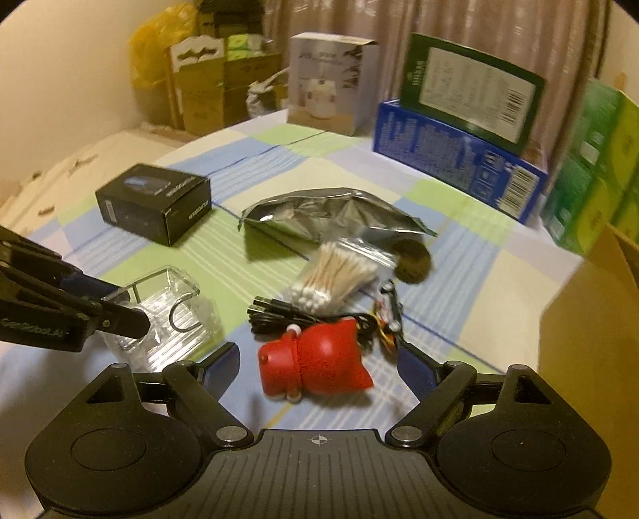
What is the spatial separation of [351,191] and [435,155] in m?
0.22

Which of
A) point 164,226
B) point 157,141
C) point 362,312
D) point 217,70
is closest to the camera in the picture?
point 362,312

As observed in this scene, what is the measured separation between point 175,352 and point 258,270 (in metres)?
0.11

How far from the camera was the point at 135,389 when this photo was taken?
2.59 inches

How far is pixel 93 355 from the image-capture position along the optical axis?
0.18 m

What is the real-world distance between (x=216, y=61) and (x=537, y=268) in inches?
54.93

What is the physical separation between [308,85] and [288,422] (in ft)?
1.67

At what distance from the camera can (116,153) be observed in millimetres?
1021

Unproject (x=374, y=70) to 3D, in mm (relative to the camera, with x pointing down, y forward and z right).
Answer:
(-369, 435, 100)

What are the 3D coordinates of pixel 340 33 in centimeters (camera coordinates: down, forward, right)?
(-124.4, 115.1, 11.5)

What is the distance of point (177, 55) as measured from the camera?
3.154 ft

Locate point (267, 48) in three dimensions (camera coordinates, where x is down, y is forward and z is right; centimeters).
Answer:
(-106.2, 108.3, -23.7)

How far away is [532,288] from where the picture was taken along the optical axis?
10.72 inches

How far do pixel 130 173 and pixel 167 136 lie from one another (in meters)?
1.08

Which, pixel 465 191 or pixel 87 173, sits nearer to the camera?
pixel 465 191

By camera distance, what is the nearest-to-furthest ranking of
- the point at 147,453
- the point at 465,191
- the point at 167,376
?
the point at 147,453
the point at 167,376
the point at 465,191

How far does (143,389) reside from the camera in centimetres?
7.7

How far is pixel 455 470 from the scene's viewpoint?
0.142ft

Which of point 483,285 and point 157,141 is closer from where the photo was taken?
point 483,285

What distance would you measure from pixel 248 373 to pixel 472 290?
21.6 centimetres

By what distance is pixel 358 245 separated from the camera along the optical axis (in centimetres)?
26.6

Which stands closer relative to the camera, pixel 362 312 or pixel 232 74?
pixel 362 312

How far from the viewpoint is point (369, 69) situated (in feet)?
1.38
